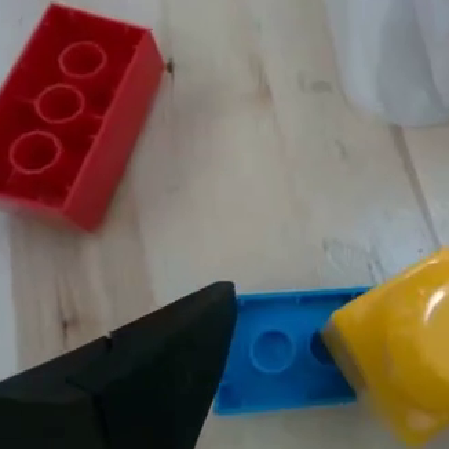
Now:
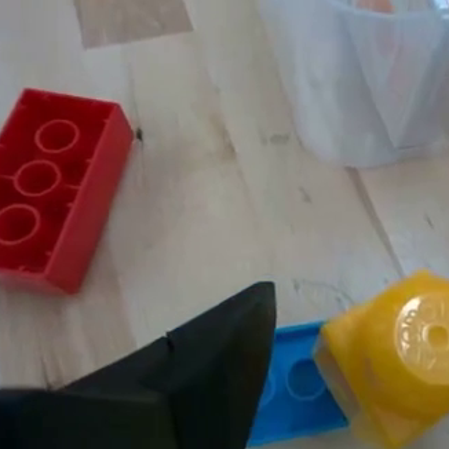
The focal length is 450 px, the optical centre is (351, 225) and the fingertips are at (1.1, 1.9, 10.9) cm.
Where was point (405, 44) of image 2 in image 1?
out of view
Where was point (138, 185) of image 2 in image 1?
[166, 122]
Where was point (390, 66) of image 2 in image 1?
out of view
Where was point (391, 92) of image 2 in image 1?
out of view
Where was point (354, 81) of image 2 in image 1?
[408, 28]
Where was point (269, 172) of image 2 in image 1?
[305, 122]
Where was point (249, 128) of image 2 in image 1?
[289, 71]
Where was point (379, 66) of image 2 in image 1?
[439, 13]
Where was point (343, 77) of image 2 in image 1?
[395, 21]
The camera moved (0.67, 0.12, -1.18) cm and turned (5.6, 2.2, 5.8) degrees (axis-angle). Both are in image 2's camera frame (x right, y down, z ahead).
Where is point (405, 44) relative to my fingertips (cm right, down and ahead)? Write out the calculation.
Match in image 1: out of view, so can't triangulate
Depth ~ 12.0 cm
Right of the camera = (x - centre x) * depth / focal length = (405 - 351) * 12.0 / 450 = 1.4 cm
Down from the camera = (y - centre y) * depth / focal length = (44 - 225) * 12.0 / 450 = -4.8 cm
From the fingertips = (right, down, depth) - fingertips = (1.4, -4.8, 12.0) - (1.1, 1.9, 10.9) = (0.3, -6.7, 1.1) cm
Between the fingers? no
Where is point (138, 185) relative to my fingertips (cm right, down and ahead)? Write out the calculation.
Match in image 1: (166, 122)
Lens distortion: small
Without the rotation = (166, 122) rotated by (-5.6, -2.2, -5.8) degrees = (141, 186)
Shift in x = 141 - 138 = 3 px, too small to triangulate
Depth ~ 16.8 cm
Right of the camera = (x - centre x) * depth / focal length = (138 - 351) * 16.8 / 450 = -8.0 cm
Down from the camera = (y - centre y) * depth / focal length = (185 - 225) * 16.8 / 450 = -1.5 cm
From the fingertips = (right, down, depth) - fingertips = (-8.0, -1.5, 16.8) - (1.1, 1.9, 10.9) = (-9.1, -3.4, 5.9) cm
Between the fingers? no
